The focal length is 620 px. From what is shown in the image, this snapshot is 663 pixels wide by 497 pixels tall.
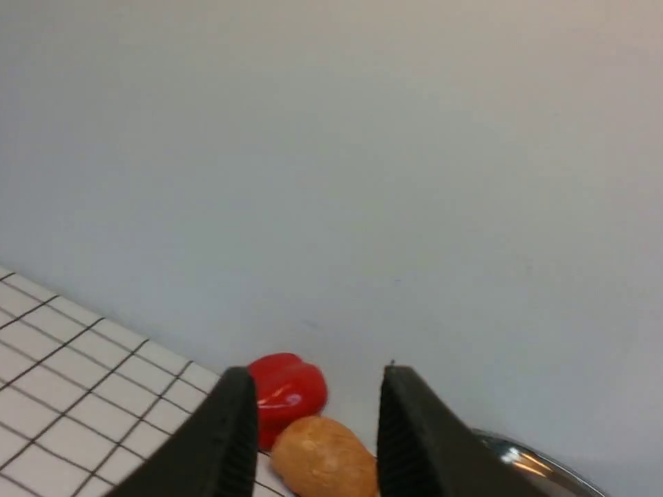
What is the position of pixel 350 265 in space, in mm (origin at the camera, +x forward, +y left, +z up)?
(588, -18, -16)

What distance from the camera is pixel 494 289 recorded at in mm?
584

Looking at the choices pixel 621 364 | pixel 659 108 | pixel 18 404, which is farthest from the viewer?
pixel 621 364

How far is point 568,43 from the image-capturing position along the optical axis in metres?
0.52

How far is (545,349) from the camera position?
23.53 inches

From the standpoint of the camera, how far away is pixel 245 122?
0.56 metres

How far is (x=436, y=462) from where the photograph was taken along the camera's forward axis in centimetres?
8.1

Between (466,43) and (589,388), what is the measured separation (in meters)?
0.34

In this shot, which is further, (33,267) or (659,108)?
(33,267)

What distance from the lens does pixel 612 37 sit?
521mm

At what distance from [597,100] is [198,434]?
0.53 metres

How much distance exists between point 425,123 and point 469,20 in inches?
3.52

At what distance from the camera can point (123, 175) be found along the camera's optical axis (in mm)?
581

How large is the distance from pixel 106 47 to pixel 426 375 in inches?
16.74

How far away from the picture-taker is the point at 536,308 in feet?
1.93

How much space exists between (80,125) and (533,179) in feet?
1.35

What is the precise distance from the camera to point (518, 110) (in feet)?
1.77

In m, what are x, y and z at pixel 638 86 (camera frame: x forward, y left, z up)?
(0.530, -0.253, 0.134)

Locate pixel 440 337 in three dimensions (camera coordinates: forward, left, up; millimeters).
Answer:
(601, -104, -85)

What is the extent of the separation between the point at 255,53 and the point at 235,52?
0.02m

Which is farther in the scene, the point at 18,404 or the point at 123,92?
the point at 123,92

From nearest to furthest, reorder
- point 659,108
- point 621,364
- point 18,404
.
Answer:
point 18,404
point 659,108
point 621,364
